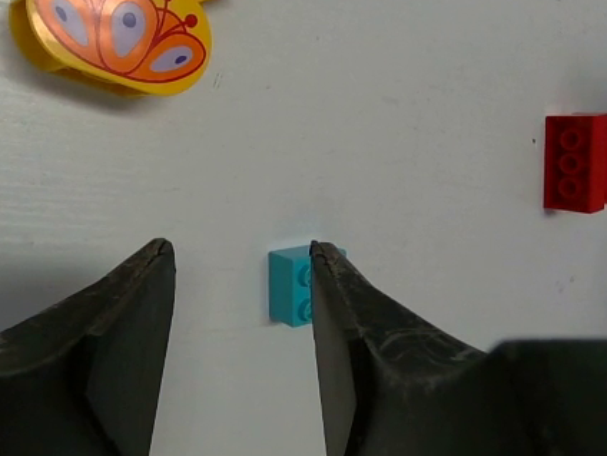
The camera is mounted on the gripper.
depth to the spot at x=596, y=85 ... 42.0 centimeters
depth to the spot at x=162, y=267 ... 13.5 centimeters
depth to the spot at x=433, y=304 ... 34.2 centimeters
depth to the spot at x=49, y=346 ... 7.7 centimeters
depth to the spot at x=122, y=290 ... 10.4 centimeters
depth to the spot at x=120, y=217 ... 21.7 centimeters
